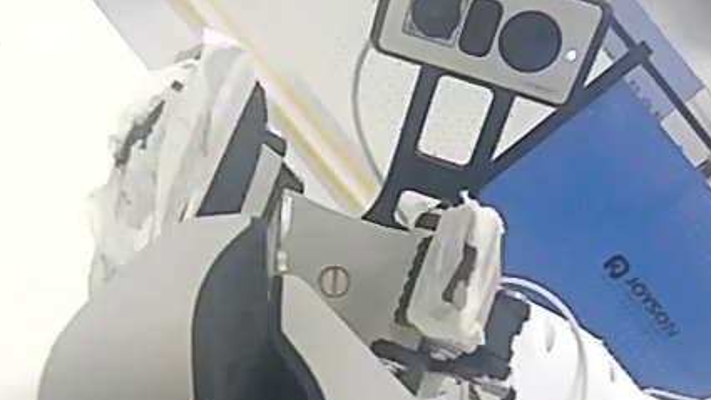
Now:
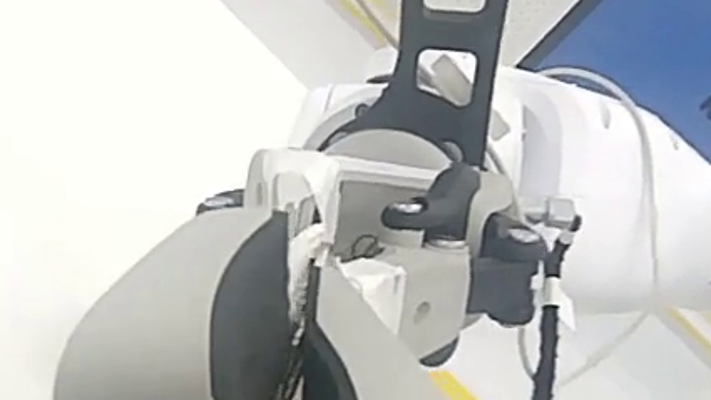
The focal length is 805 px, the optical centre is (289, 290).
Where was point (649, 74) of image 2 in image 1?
[560, 228]
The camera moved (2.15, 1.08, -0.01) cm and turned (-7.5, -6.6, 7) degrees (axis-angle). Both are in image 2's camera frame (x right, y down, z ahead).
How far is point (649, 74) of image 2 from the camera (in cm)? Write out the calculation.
In image 1: (560, 228)
Lens distortion: small
With the camera's turn undone = (560, 228) rotated by (7.5, 6.6, -7) degrees = (658, 74)
Disparity in x = 658 - 649 = 9 px, too small to triangulate
Depth by eye ≈ 285.8 cm
